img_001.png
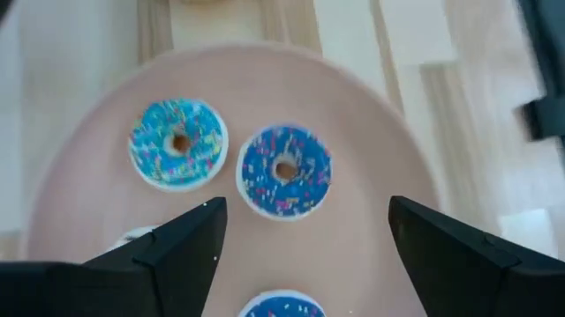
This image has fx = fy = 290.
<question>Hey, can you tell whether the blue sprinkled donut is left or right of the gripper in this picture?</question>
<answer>left</answer>
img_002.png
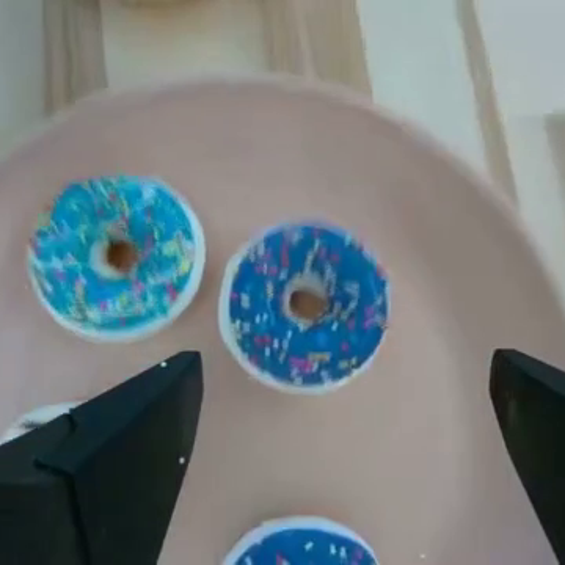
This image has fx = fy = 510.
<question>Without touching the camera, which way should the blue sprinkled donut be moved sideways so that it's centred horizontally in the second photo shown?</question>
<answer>right</answer>
